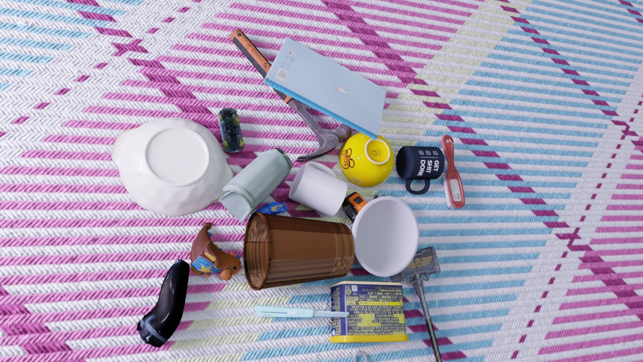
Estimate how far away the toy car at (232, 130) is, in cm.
88.5
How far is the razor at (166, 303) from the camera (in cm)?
75.3
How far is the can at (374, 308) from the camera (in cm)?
85.5
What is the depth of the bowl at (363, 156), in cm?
95.8
